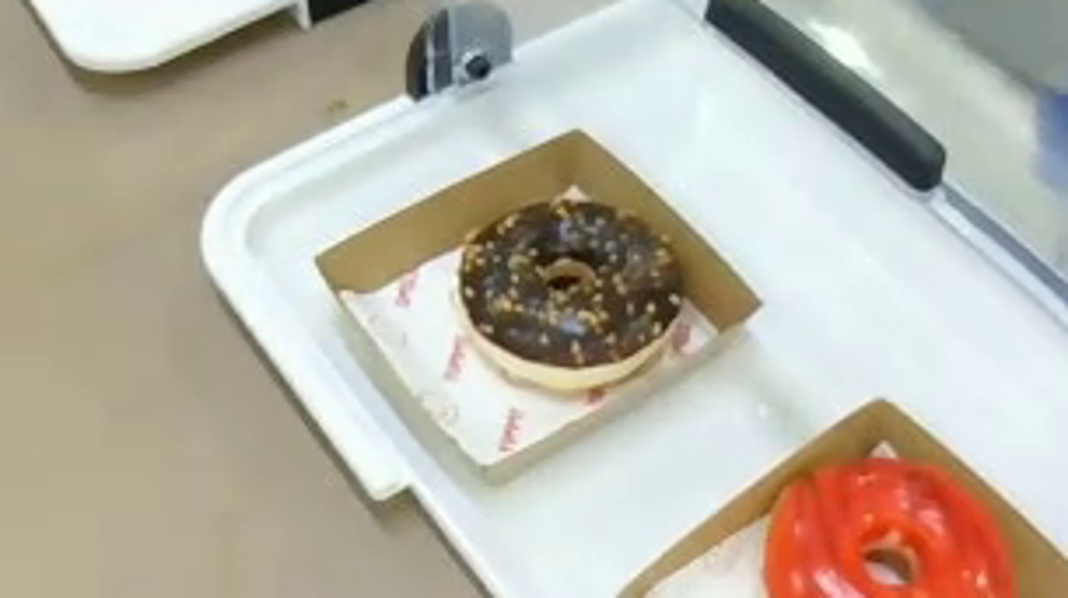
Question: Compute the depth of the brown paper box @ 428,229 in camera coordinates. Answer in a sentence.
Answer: The z-distance from the camera to the brown paper box @ 428,229 is 55.2 centimeters.

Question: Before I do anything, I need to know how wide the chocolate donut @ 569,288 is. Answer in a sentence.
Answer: The real-world width of the chocolate donut @ 569,288 is close to 9.1 centimeters.

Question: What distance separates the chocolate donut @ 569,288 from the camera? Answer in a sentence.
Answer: The camera is separated from the chocolate donut @ 569,288 by 52.3 centimeters.

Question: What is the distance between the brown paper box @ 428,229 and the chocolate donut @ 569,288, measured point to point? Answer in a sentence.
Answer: A straight line from the brown paper box @ 428,229 to the chocolate donut @ 569,288 would be 7.1 centimeters long.

